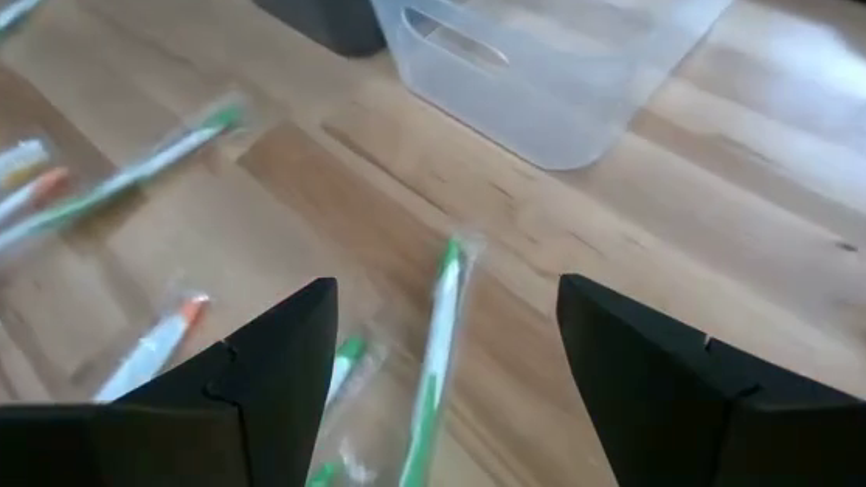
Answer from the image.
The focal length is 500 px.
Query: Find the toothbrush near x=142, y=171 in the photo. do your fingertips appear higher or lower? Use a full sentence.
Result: In the photo, the fingertips appear lower than the toothbrush near x=142, y=171.
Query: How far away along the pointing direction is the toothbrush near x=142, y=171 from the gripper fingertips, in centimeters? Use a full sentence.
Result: To be level with the toothbrush near x=142, y=171, the gripper must still advance 16.7 centimeters.
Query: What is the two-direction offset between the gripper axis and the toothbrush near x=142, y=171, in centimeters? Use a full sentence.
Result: To line the gripper up with the toothbrush near x=142, y=171 in its own frame, it should move 15.4 centimeters to the left and 2.1 centimeters down.
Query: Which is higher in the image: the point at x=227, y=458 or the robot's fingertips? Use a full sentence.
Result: The robot's fingertips are higher in the image.
